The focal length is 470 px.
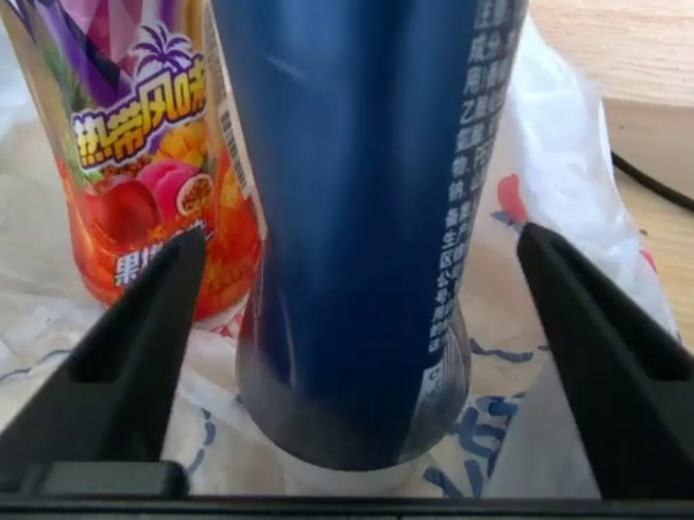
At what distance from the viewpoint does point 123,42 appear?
107mm

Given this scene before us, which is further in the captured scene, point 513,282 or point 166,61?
point 513,282

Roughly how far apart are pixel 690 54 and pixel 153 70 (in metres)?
0.346

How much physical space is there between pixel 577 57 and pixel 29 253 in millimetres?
349

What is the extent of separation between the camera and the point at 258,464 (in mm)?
125

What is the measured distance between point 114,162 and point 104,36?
32 millimetres

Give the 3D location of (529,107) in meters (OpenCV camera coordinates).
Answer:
(0.057, -0.048, 0.149)

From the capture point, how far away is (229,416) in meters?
0.136

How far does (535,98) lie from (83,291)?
170 millimetres

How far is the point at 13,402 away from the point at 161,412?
0.084 metres

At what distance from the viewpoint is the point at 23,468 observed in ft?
0.200

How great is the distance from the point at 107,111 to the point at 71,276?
8.6cm

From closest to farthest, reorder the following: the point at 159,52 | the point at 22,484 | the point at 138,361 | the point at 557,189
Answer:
the point at 22,484 < the point at 138,361 < the point at 159,52 < the point at 557,189

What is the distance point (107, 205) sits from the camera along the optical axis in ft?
0.428

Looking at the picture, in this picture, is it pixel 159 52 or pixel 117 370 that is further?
pixel 159 52

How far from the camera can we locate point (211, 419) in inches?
5.30

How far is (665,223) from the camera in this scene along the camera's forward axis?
0.225 meters

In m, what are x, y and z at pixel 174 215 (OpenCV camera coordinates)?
(-0.051, -0.013, 0.137)

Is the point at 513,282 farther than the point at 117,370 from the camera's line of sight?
Yes

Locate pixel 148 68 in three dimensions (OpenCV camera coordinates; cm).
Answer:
(-4.9, -4.7, 11.4)

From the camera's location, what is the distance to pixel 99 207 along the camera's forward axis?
0.429ft

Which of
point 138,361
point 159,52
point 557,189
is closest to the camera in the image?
point 138,361

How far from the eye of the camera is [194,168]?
0.437 ft
